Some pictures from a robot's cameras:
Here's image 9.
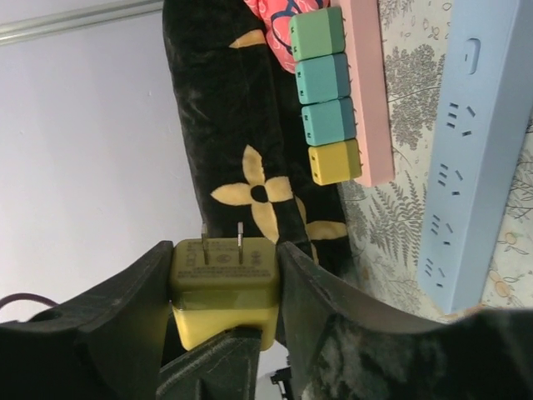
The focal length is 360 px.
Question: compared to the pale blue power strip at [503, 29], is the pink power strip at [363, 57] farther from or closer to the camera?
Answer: Farther

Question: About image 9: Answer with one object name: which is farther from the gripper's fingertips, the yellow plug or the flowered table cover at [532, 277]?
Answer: The flowered table cover

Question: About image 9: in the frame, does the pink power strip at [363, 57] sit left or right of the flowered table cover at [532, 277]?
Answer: Left

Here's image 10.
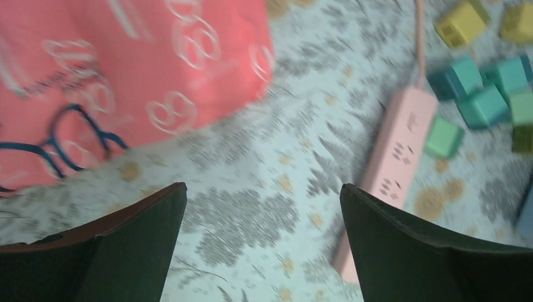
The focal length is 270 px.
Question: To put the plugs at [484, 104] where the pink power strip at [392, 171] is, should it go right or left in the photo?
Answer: Left

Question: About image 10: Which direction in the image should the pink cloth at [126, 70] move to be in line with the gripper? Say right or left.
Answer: Right

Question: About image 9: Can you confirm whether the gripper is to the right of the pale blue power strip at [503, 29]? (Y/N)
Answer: N

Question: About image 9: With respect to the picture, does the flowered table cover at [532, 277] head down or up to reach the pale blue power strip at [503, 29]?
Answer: Up

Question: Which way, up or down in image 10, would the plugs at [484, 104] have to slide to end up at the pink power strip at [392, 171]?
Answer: Down

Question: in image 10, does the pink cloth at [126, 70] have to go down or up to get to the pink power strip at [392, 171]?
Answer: Down

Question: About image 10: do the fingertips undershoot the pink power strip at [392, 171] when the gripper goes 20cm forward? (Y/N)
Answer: N

